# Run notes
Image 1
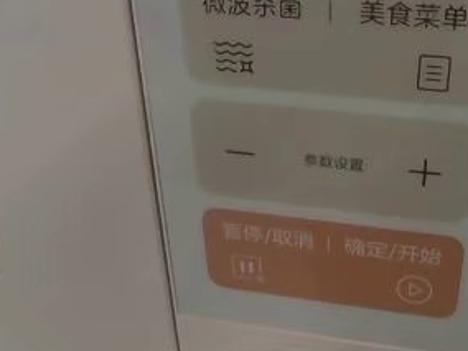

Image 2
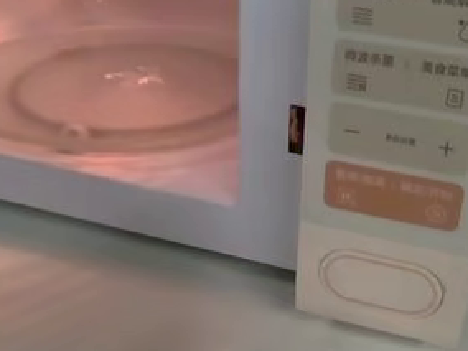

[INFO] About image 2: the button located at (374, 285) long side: 5.8 centimeters
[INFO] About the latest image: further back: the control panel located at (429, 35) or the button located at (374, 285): the button
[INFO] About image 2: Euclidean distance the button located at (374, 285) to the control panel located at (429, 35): 12.0 centimeters
